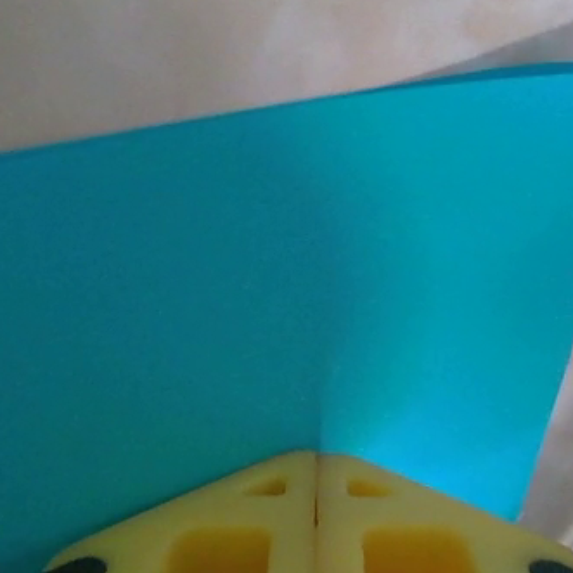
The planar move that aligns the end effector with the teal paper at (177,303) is 1 cm to the left and 4 cm up.
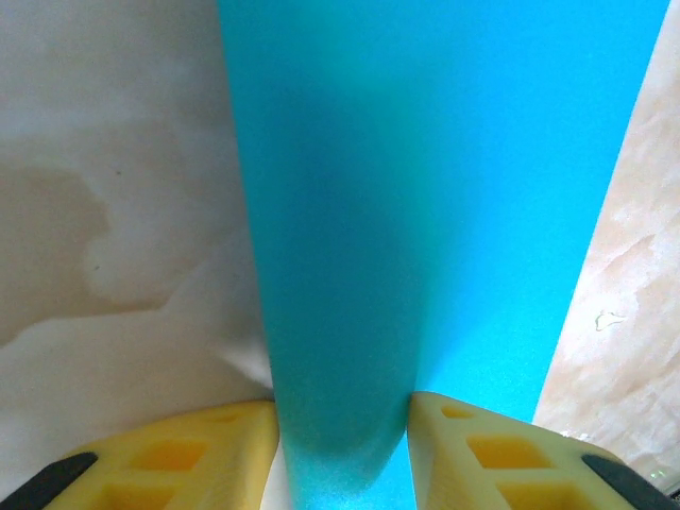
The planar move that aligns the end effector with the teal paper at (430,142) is 2 cm to the right and 6 cm up.
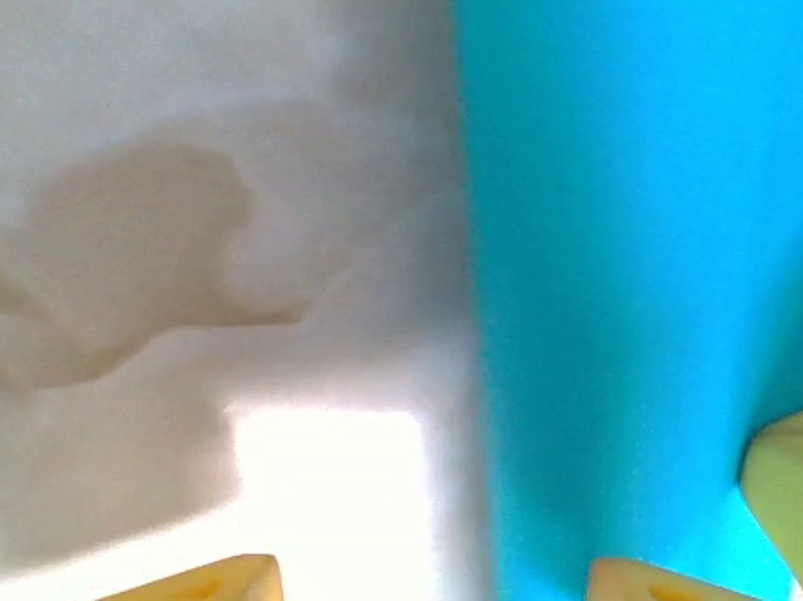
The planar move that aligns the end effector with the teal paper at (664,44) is 3 cm to the right and 6 cm up.
